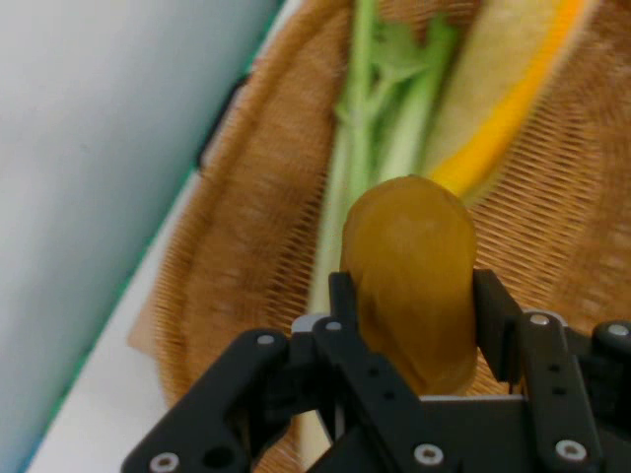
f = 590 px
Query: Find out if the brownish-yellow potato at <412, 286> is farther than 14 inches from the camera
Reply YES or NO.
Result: NO
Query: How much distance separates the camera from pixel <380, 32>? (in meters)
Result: Approximately 0.374 meters.
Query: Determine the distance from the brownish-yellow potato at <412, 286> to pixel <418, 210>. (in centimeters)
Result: About 2.5 centimeters.
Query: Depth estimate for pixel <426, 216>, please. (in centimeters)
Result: Roughly 18.5 centimeters.
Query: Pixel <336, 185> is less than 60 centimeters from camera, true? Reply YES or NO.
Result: YES
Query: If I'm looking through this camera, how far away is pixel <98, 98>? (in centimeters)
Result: It's 53.0 centimeters away.
